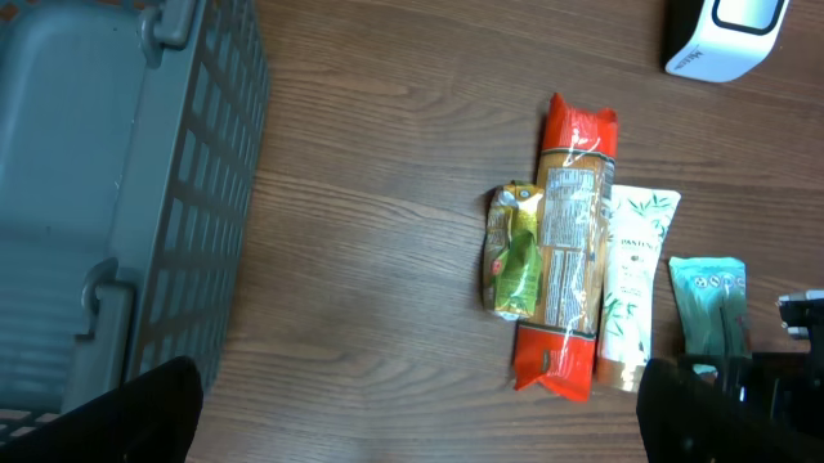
Question: Sweeping a sheet leftward across the whole view, which ends up covered first: the teal pouch at <708, 277> or the packet at <510, 246>?
Answer: the teal pouch

Question: From the camera's view, can you rule out the teal pouch at <708, 277> being to the right of the packet at <510, 246>?
Answer: no

